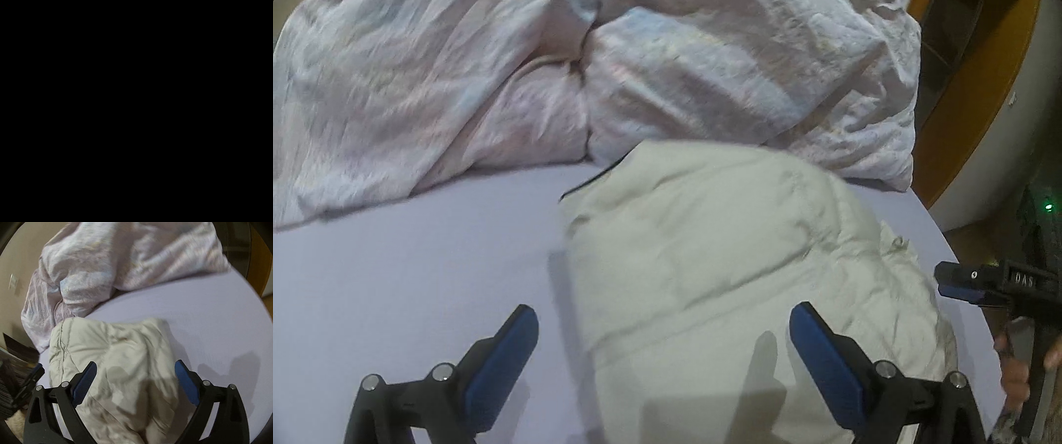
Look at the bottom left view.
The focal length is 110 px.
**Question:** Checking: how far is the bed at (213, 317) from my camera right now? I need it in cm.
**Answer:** 16.4 cm

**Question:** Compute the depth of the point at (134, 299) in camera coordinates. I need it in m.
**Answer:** 0.278 m

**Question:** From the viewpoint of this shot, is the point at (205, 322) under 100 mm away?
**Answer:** No

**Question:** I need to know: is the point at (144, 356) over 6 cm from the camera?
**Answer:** Yes

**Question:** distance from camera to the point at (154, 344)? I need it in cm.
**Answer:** 16.1 cm

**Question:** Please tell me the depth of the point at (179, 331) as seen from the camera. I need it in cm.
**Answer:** 18.8 cm

